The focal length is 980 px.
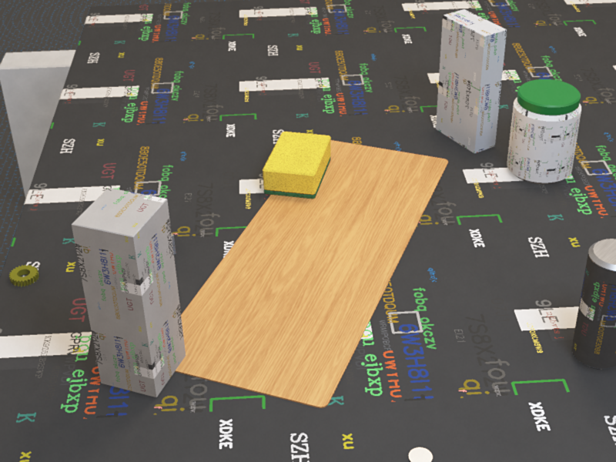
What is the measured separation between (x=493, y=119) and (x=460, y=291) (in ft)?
1.129

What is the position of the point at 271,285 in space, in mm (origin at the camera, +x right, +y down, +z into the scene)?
(-43, 63, 1144)

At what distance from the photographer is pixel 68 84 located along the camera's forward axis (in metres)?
1.601

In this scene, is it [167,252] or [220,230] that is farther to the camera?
[220,230]

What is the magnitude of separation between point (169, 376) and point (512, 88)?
812mm

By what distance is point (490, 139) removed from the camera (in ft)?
4.568

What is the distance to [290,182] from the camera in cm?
128.8

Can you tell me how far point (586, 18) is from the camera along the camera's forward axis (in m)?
1.784

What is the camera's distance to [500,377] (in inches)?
39.78

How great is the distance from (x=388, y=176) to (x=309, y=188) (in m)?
0.121

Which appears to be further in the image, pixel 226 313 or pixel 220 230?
pixel 220 230

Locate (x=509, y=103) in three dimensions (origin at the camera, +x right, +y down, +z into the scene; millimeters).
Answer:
(311, -197, 1515)

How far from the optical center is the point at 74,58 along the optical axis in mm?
1682

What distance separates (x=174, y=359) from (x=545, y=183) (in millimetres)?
581

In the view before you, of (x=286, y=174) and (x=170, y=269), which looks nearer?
(x=170, y=269)

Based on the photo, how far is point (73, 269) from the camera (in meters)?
1.179

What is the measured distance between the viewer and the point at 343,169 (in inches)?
53.48
